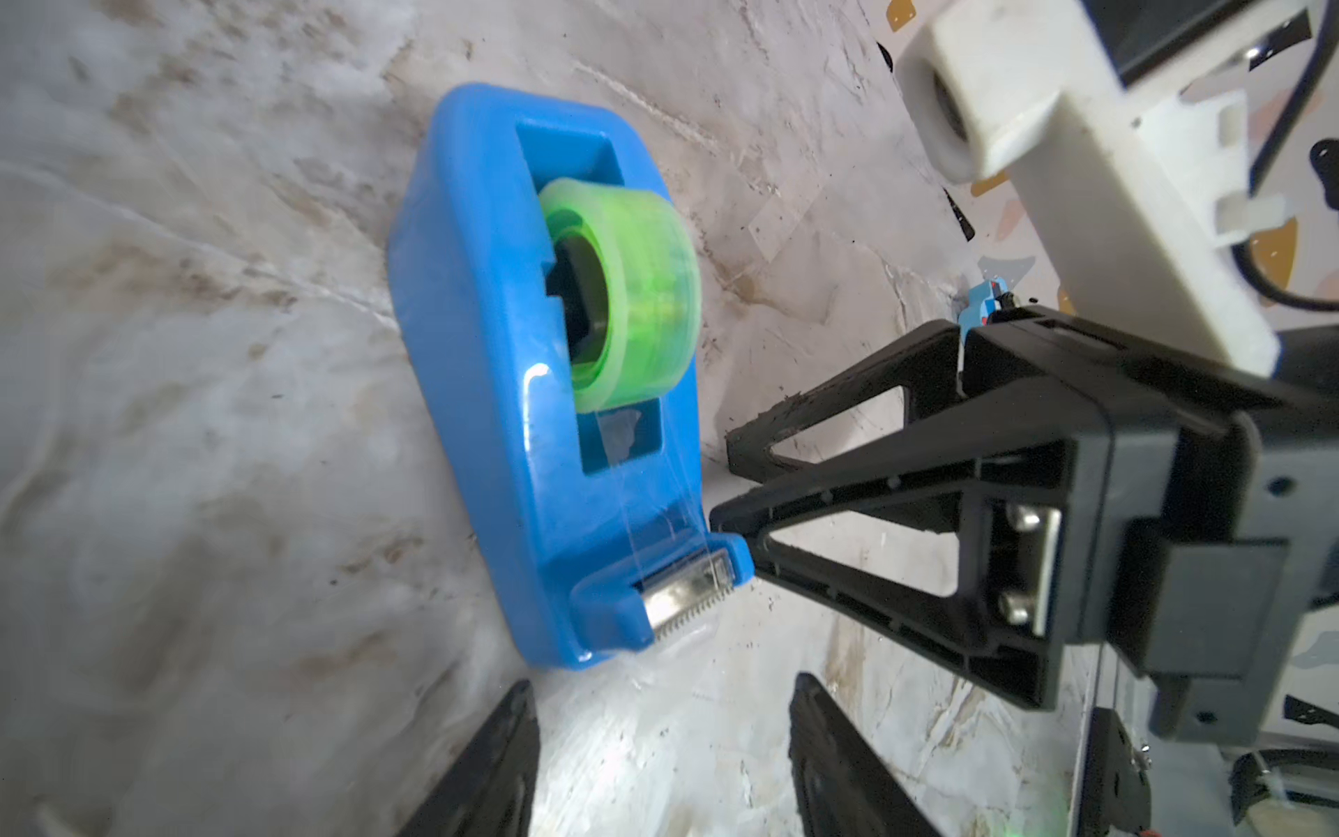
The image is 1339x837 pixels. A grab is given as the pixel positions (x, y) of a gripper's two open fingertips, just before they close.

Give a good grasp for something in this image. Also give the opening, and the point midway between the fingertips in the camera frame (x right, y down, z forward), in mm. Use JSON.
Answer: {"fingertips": [[426, 432], [705, 356]], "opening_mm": 75, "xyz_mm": [-16, -11, 110]}

